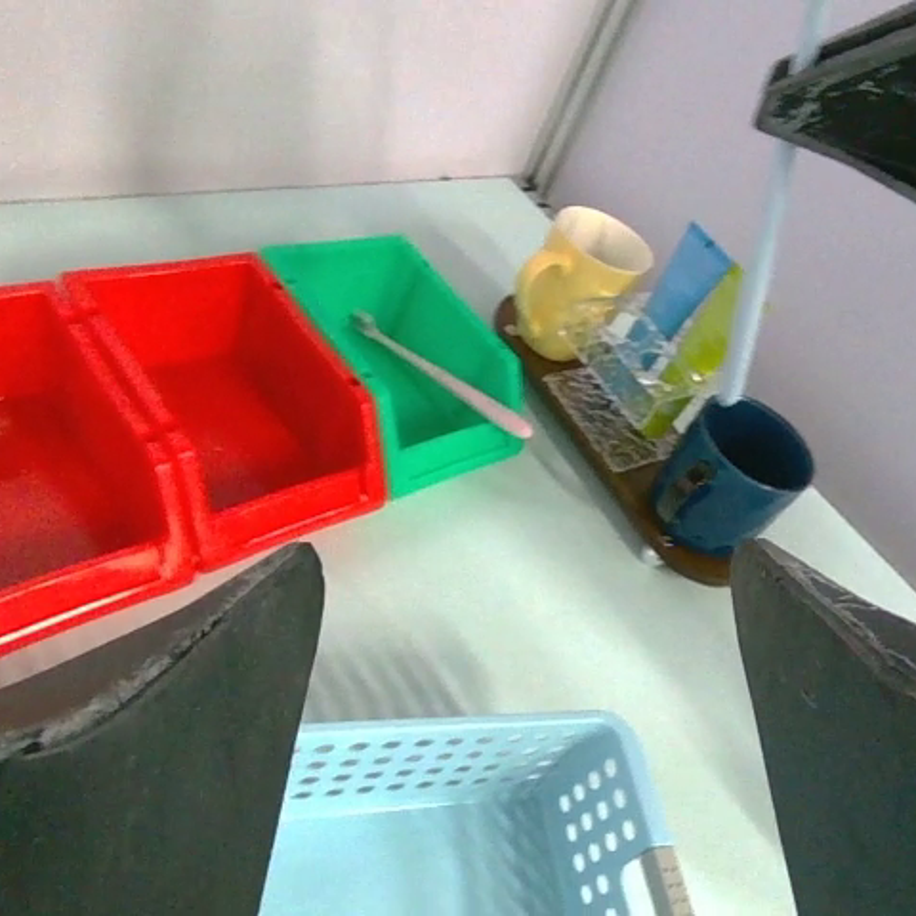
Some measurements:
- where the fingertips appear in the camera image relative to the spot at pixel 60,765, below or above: above
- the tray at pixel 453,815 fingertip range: 31.7 centimeters
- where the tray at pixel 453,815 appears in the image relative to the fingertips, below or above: below
